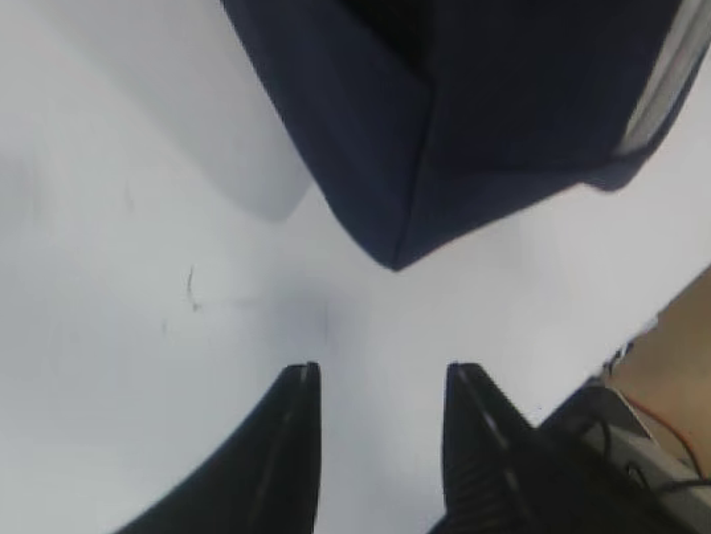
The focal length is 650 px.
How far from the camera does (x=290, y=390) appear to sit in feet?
0.345

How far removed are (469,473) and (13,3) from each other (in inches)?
12.25

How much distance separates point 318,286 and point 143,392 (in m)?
0.091

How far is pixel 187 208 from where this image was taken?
1.012 feet

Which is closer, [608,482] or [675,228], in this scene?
[675,228]

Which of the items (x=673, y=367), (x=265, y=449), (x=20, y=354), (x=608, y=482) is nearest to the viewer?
(x=265, y=449)

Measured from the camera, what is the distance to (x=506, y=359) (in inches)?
12.95

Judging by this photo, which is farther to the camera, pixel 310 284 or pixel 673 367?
pixel 673 367

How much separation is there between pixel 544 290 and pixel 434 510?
0.121 meters

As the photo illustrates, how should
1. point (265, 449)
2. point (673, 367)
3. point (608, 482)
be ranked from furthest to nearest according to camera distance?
point (673, 367), point (608, 482), point (265, 449)

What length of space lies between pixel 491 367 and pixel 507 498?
0.254 meters

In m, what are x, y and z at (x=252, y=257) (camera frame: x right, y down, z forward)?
(-0.049, -0.004, 0.311)

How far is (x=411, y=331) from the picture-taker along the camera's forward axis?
1.055 ft

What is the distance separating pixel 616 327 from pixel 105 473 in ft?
0.843

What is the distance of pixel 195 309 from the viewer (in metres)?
0.305

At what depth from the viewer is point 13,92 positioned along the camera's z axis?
0.303m

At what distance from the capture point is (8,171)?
0.981 ft

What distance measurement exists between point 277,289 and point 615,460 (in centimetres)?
71.4

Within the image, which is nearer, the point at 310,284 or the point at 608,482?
the point at 310,284

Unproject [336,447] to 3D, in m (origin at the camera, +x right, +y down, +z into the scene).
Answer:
(-0.009, 0.084, 0.310)

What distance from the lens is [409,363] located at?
0.320m

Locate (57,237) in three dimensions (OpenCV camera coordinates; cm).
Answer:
(-13.4, -1.3, 29.9)

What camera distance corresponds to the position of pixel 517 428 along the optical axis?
94 mm
